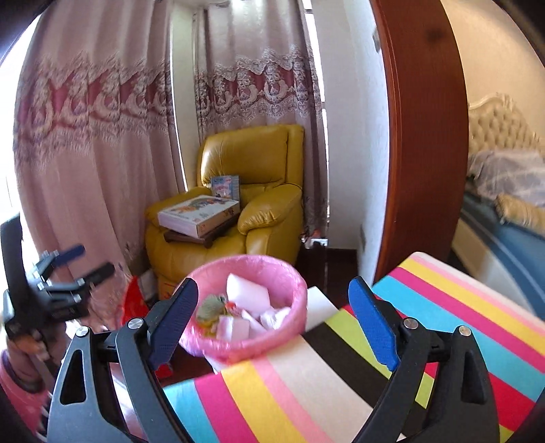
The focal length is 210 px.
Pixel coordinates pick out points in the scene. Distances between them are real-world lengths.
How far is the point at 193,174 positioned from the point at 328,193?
1104 millimetres

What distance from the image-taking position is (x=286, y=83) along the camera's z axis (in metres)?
1.385

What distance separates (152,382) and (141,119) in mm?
1522

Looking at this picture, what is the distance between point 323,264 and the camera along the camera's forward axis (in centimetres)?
161.5

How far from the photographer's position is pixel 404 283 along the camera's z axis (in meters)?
0.343

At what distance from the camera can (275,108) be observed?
59.24 inches

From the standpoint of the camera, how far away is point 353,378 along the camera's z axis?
205mm

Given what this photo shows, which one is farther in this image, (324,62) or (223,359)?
(324,62)

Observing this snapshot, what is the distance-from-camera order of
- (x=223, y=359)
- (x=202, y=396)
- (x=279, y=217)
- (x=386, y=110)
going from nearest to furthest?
(x=202, y=396)
(x=223, y=359)
(x=386, y=110)
(x=279, y=217)

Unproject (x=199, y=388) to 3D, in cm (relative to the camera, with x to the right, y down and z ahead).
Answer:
(-10.0, 22.0, 20.7)

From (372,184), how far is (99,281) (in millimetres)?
1097

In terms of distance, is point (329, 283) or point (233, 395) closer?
point (233, 395)

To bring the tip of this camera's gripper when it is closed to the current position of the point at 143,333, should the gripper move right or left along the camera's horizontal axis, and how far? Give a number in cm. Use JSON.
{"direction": "left", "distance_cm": 5.5}

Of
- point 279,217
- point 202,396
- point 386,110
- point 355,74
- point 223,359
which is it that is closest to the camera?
point 202,396

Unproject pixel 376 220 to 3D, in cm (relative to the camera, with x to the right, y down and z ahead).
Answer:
(45.9, -1.9, 86.8)

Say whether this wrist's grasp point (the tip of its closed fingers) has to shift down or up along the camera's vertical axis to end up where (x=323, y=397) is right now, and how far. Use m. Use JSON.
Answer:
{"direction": "down", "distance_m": 0.174}

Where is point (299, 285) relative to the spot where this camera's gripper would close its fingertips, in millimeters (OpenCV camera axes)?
(42, 65, 213)

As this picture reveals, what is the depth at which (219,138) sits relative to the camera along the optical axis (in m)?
1.492

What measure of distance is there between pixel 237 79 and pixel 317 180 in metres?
1.109

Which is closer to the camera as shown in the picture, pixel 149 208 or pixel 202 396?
pixel 202 396

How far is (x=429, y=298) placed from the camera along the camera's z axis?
290mm

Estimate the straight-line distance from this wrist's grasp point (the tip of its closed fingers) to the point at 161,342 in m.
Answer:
0.078

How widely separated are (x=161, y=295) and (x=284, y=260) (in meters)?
0.771

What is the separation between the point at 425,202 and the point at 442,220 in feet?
0.331

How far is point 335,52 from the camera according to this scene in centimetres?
100.4

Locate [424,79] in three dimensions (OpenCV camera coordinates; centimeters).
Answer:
(41.6, -40.4, 36.0)

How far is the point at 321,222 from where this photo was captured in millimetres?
1760
